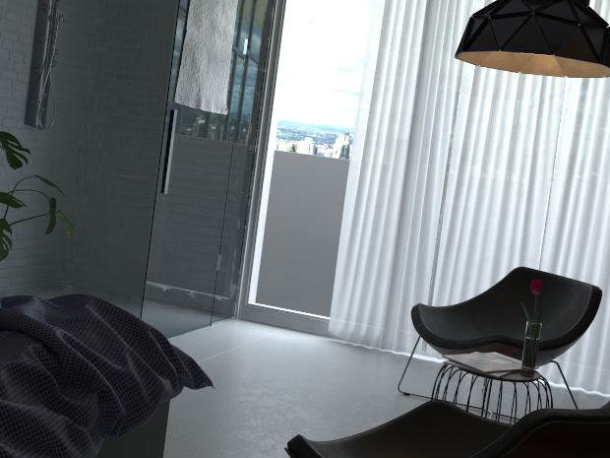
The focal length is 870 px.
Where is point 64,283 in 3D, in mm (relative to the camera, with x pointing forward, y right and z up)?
(4771, -1300, -290)

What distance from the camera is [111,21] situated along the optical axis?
4605mm

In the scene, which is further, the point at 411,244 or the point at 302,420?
the point at 411,244

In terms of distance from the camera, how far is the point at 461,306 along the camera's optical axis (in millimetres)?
4499

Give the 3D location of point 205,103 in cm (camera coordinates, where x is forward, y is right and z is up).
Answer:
(487, -56, 70)

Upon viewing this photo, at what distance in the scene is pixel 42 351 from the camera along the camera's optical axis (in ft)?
7.09

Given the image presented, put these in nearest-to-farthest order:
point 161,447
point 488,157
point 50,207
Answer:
point 161,447 < point 50,207 < point 488,157

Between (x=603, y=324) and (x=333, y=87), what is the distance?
218 centimetres

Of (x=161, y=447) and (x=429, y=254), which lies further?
(x=429, y=254)

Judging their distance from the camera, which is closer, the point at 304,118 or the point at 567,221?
the point at 567,221

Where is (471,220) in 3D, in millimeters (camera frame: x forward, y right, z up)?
(5120, 989, 53)

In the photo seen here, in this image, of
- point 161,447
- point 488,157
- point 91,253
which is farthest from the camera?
point 488,157

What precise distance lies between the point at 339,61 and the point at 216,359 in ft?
6.75

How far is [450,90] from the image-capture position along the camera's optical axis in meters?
5.10

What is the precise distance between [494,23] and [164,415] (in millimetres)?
1713

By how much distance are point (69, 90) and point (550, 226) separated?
9.14ft

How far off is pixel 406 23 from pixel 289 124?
1.01m

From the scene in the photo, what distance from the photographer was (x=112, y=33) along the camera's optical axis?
4.61 m

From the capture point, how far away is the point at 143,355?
2.46 metres

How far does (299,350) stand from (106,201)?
139 centimetres

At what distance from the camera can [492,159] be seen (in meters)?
5.06

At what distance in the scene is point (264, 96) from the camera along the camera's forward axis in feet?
18.3

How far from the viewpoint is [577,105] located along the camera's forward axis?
488cm
